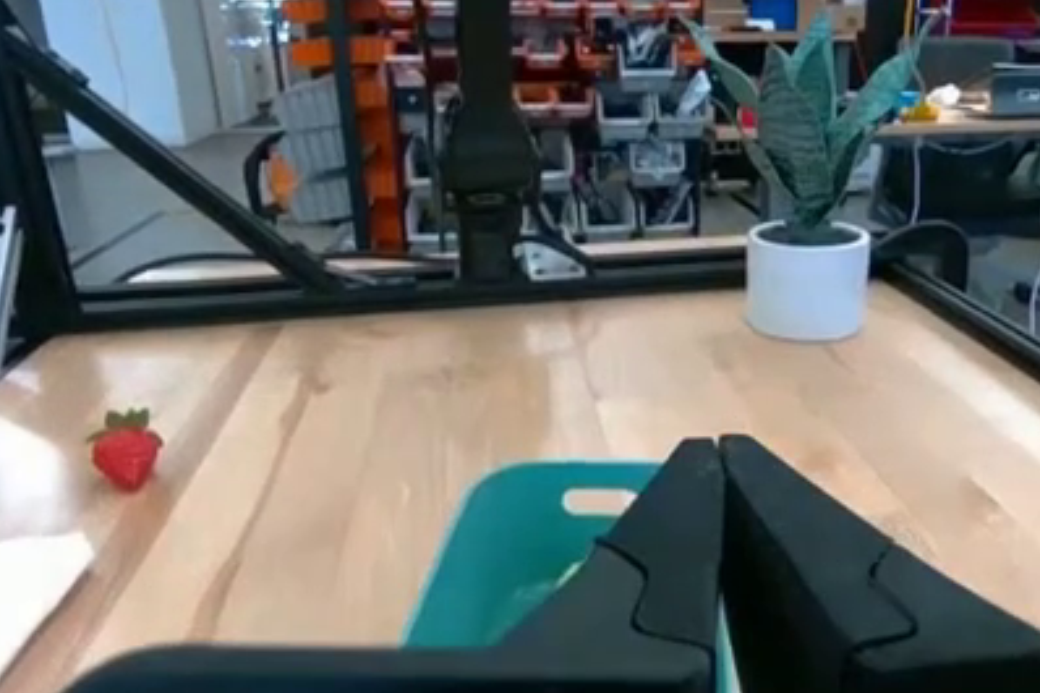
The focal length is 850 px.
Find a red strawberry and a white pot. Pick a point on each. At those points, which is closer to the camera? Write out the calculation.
Red strawberry: pixel (124, 443), depth ≈ 46.2 cm
White pot: pixel (803, 278), depth ≈ 63.7 cm
Depths: 46.2 < 63.7
Closer to the camera: red strawberry
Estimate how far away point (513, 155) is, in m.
0.70
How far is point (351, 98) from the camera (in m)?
2.49
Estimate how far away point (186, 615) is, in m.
0.36
